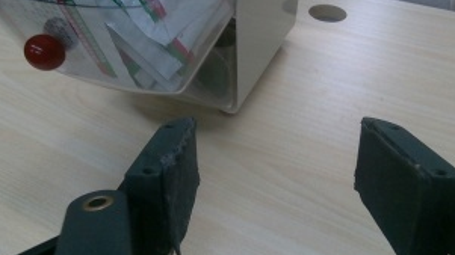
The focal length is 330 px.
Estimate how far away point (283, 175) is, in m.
0.25
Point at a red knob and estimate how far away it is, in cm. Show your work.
Pixel: (44, 50)
Opposite edges: (44, 35), (44, 70)
Size in the image = 70 − 35 = 35 px
Physical size ≈ 1.6 cm
Distance from the camera = focal length × physical size / size in the image = 330 × 1.6 / 35 = 15.1 cm
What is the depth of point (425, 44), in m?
0.38
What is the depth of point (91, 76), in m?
0.17
